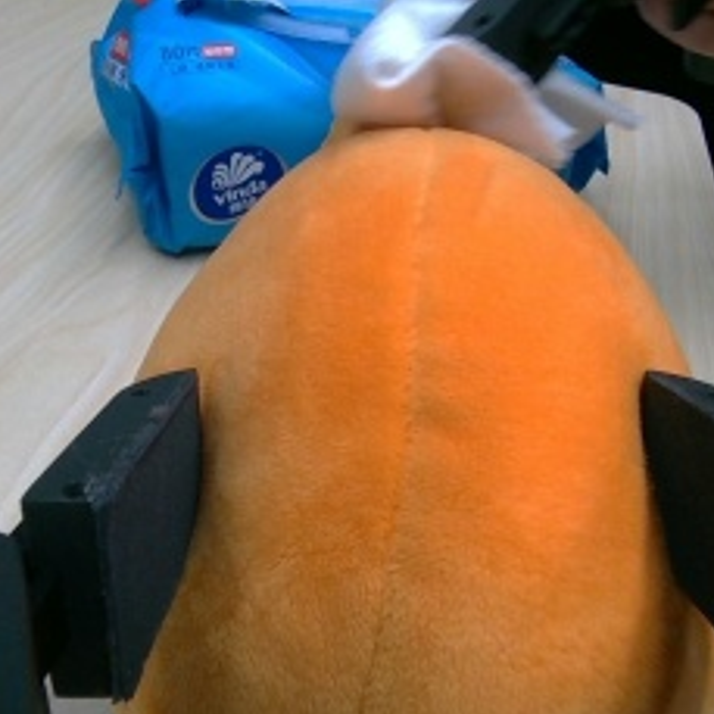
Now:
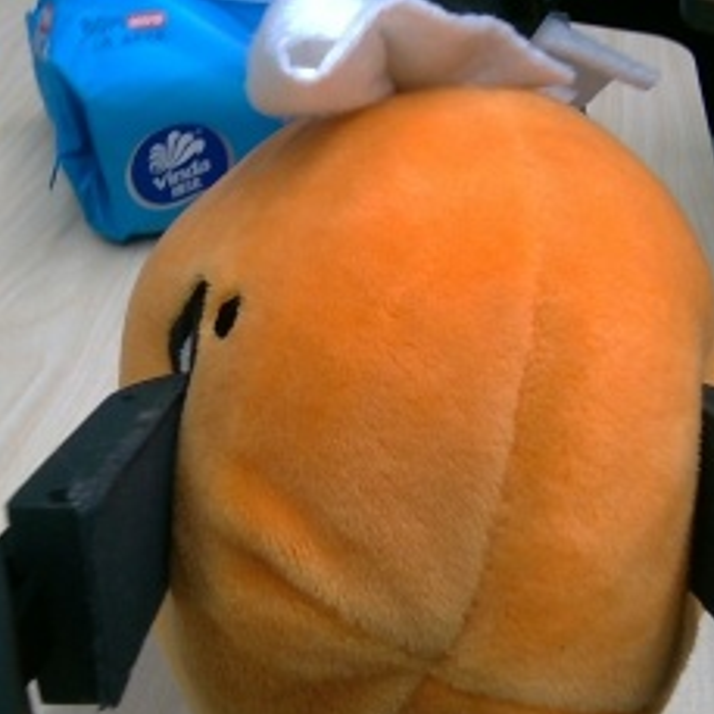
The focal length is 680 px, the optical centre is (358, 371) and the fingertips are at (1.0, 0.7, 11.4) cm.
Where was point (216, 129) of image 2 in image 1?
[276, 152]
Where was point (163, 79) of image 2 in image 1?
[232, 104]
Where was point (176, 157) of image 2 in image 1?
[236, 176]
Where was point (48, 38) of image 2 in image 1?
[122, 63]
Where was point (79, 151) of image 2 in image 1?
[146, 166]
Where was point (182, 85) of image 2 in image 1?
[248, 111]
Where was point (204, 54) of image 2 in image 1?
[270, 84]
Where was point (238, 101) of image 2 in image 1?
[299, 126]
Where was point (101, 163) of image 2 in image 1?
[166, 178]
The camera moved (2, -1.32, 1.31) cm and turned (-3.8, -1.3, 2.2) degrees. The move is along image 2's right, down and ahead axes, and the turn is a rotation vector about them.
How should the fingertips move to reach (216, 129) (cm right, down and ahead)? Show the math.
Same point in image 1: (276, 152)
Lens distortion: small
Corrected for the turn = (276, 152) rotated by (3.8, 1.3, -2.2) degrees = (280, 105)
Disparity in x = 280 - 216 = 64 px
Pixels from centre = 280 - 358 = -78 px
Depth = (focal length × move right - pixels from centre × move ahead) / disparity = (680 × 2 - (-78) × 1.31) / 64 = (1360 - (-102.18)) / 64 = 1462.18 / 64 = 22.8 cm
Right of the camera = (x - centre x) × depth / focal length = (216 - 358) × 22.8 / 680 = -4.8 cm
Down from the camera = (y - centre y) × depth / focal length = (129 - 371) × 22.8 / 680 = -8.1 cm
From the fingertips = (right, down, depth) - fingertips = (-4.8, -8.1, 22.8) - (1.0, 0.7, 11.4) = (-5.8, -8.8, 11.4) cm
Is that point where the fingertips would close? no
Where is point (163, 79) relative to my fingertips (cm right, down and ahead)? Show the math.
Same point in image 1: (232, 104)
Lens distortion: small
Corrected for the turn = (232, 104) rotated by (3.8, 1.3, -2.2) degrees = (233, 57)
Disparity in x = 233 - 163 = 70 px
Pixels from centre = 233 - 358 = -125 px
Depth = (focal length × move right - pixels from centre × move ahead) / disparity = (680 × 2 - (-125) × 1.31) / 70 = (1360 - (-163.75)) / 70 = 1523.75 / 70 = 21.8 cm
Right of the camera = (x - centre x) × depth / focal length = (163 - 358) × 21.8 / 680 = -6.3 cm
Down from the camera = (y - centre y) × depth / focal length = (79 - 371) × 21.8 / 680 = -9.4 cm
From the fingertips = (right, down, depth) - fingertips = (-6.3, -9.4, 21.8) - (1.0, 0.7, 11.4) = (-7.3, -10.1, 10.4) cm
Is that point where the fingertips would close? no
